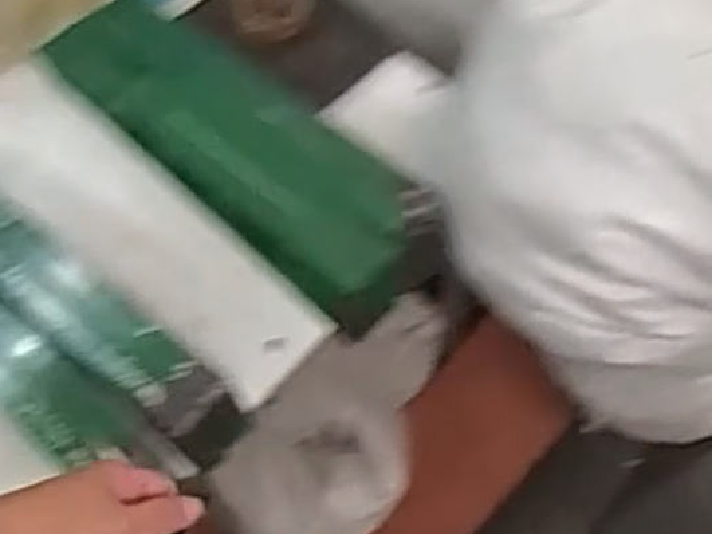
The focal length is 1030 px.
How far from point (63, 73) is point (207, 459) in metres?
0.463

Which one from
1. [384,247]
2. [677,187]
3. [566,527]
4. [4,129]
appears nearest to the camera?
[677,187]

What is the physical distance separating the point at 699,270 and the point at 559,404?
0.791 meters

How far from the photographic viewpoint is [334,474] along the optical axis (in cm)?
141.9

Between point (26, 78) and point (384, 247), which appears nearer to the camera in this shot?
point (384, 247)

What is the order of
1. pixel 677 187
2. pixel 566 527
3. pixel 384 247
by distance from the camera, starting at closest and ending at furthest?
pixel 677 187, pixel 384 247, pixel 566 527

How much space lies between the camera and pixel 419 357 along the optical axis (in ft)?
5.361

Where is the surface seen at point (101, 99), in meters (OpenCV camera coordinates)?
(-0.273, -0.179, 1.104)

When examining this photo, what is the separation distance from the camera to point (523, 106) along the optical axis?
0.864 meters

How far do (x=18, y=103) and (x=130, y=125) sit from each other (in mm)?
147

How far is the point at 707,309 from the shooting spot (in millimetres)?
870

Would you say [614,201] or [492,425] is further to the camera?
[492,425]

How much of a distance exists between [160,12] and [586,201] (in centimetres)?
59.1

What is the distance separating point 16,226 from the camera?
98.1 centimetres

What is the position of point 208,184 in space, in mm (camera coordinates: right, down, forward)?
(-145, -82, 1017)

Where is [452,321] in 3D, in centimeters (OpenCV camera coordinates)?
(15.0, 8.4, 159.8)

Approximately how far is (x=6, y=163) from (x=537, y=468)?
95.6 cm

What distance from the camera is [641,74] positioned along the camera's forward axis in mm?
809

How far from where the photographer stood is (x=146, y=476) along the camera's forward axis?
659 millimetres

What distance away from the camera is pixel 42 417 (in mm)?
879

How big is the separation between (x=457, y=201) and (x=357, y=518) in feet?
1.971

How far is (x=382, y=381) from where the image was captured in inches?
65.17
